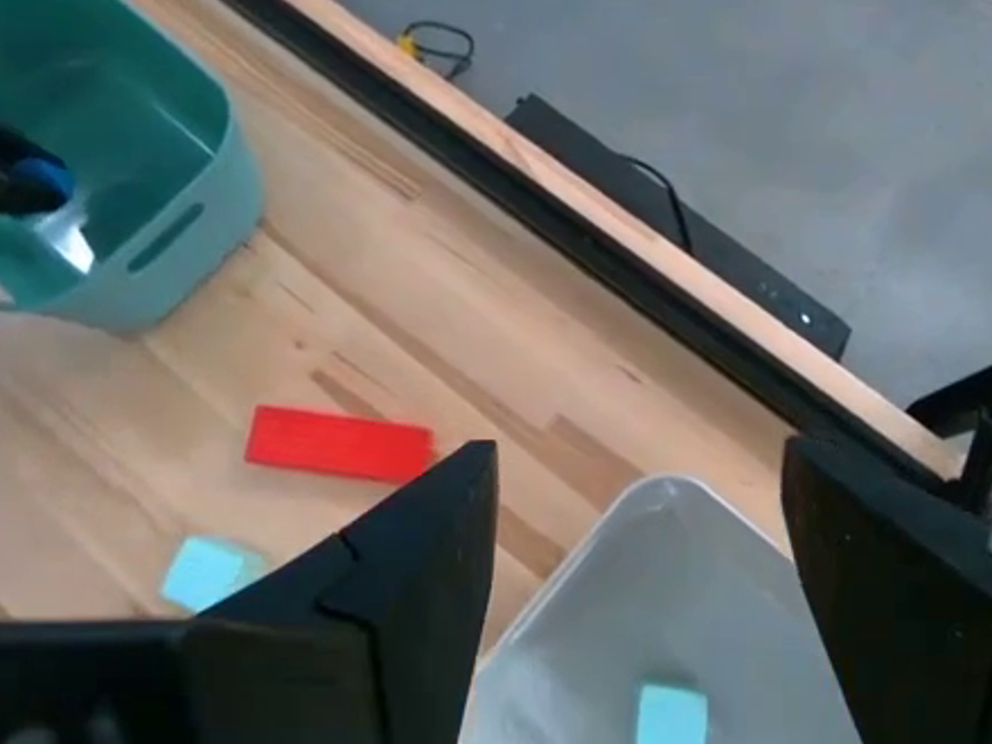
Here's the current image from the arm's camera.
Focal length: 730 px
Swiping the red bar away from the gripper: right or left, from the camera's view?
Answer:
left
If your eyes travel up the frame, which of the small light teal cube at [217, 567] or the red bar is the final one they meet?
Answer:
the red bar
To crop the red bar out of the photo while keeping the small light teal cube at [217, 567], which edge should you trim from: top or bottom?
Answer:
top
